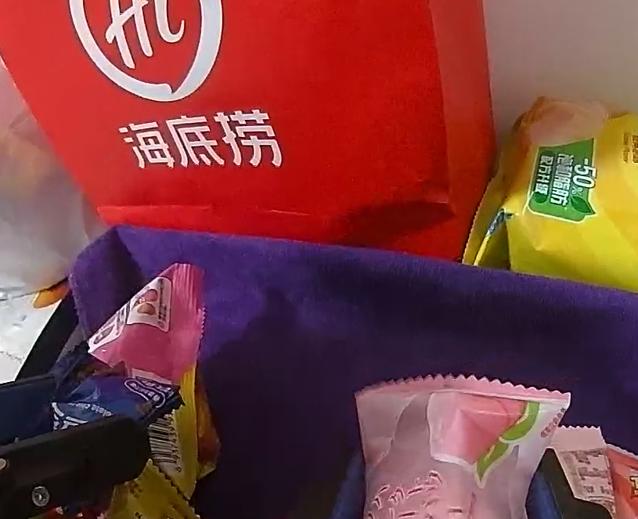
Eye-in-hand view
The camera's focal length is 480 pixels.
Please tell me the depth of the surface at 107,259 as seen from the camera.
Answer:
The depth is 0.27 metres.
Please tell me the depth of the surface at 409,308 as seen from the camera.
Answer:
The depth is 0.20 metres.
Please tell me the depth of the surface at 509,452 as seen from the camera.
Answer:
The depth is 0.09 metres.
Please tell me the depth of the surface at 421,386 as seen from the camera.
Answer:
The depth is 0.11 metres.
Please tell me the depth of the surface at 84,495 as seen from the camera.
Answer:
The depth is 0.10 metres.
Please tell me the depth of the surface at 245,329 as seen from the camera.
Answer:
The depth is 0.23 metres.
